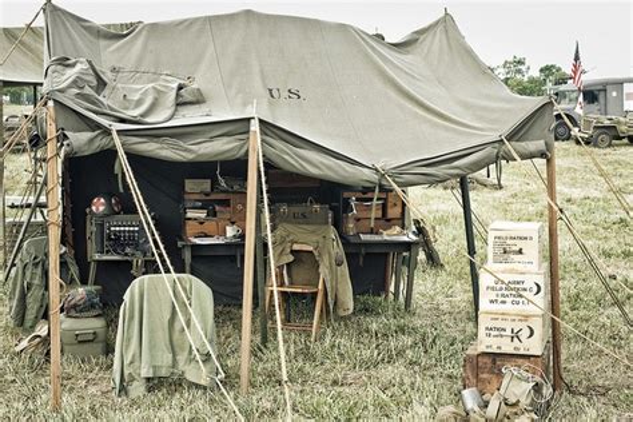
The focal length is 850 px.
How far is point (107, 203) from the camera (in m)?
7.418
